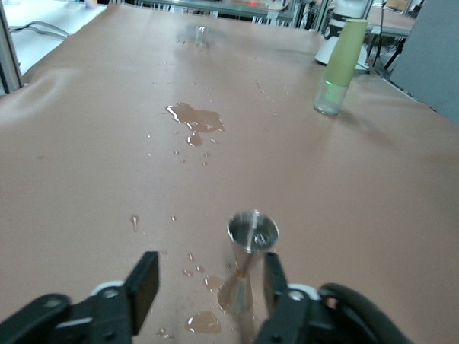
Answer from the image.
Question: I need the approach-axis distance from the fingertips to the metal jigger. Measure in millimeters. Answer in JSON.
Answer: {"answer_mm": 89}

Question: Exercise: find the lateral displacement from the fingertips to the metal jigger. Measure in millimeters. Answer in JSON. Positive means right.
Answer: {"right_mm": 29}

